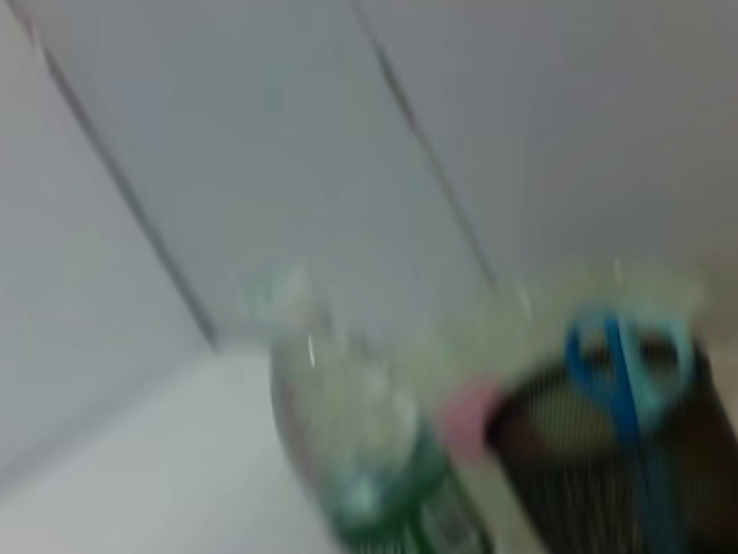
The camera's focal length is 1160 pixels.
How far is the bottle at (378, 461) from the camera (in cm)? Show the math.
True size ≈ 5.5 cm
Edges: (314, 501), (432, 429)
Size in the image = √((432 - 314)² + (501 - 429)²) = 138 px
Distance = focal length × true size / size in the image = 1160 × 5.5 / 138 = 46.2 cm
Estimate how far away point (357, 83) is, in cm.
71.7
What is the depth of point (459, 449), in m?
0.542
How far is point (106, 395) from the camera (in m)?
1.018
